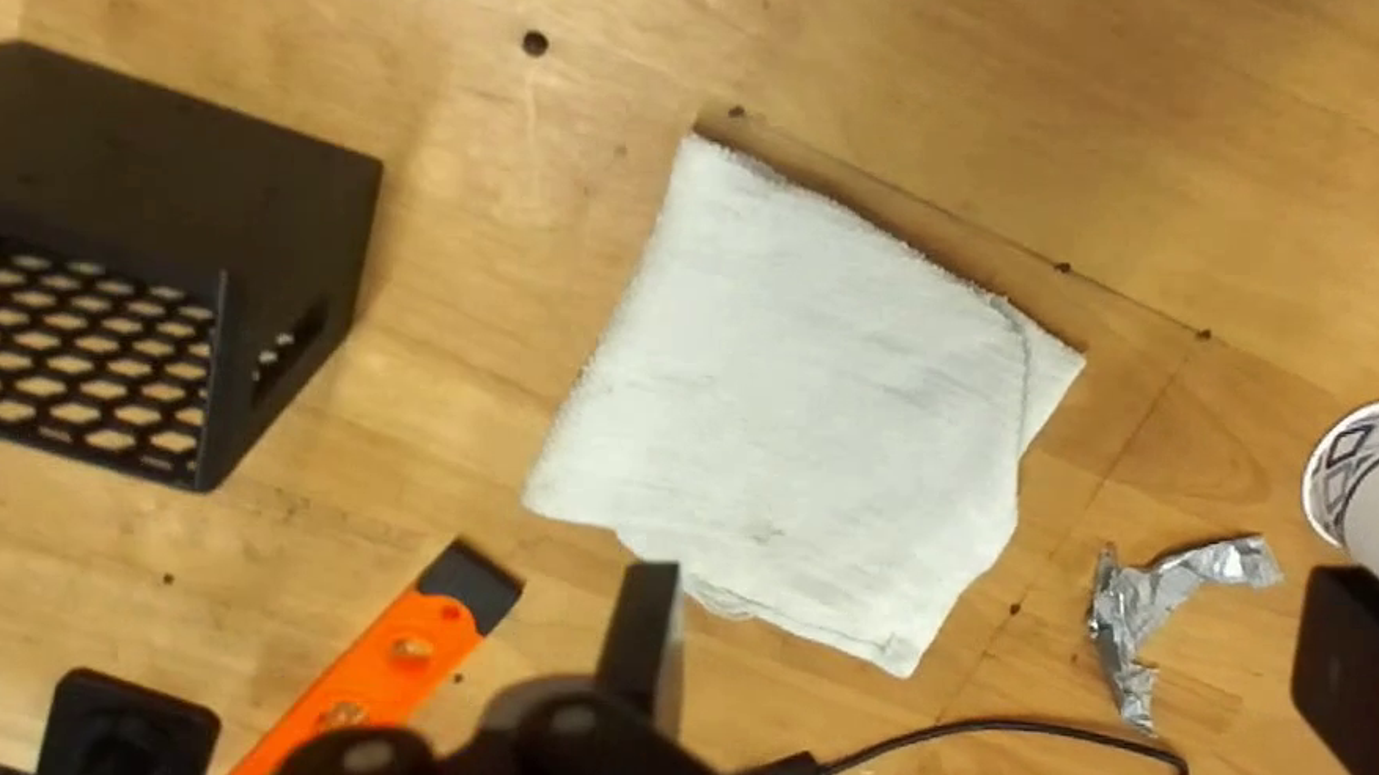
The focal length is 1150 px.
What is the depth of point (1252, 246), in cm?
45.9
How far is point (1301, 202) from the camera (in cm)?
45.1
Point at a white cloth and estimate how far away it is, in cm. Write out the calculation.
Position in the image: (816, 393)
Endpoints: (608, 328), (1015, 514)
Size in pixels = sqrt((1015 - 608)^2 + (514 - 328)^2) = 447 px
Actual size ≈ 18.3 cm
Depth = focal length * actual size / size in pixels = 1150 * 18.3 / 447 = 47.1 cm
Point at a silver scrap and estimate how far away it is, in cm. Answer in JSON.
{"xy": [1139, 593], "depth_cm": 52.8}
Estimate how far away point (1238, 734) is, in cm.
57.5
